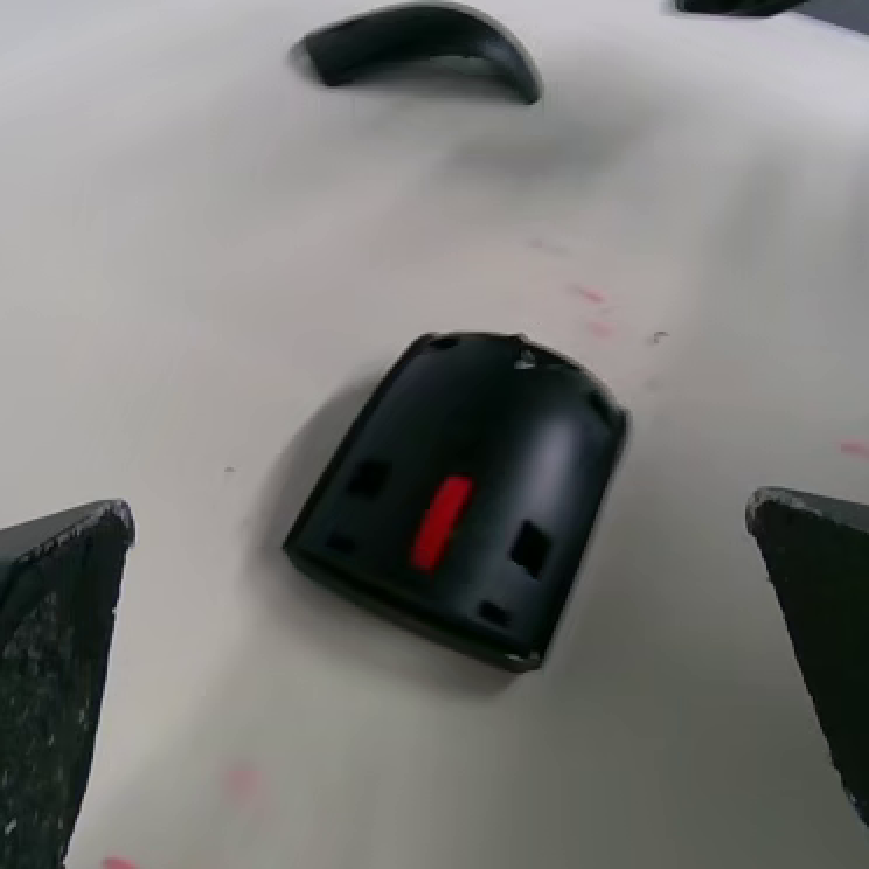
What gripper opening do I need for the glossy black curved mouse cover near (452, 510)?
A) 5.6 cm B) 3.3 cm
A
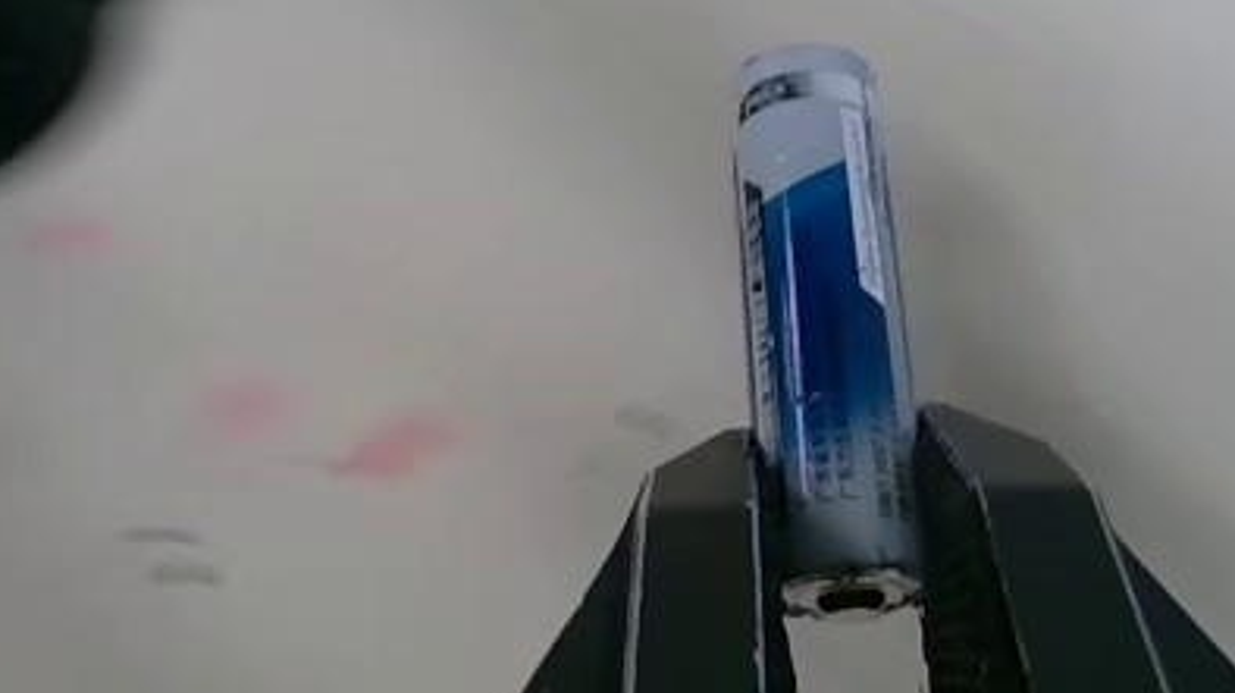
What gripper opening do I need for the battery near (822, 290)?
1.2 cm
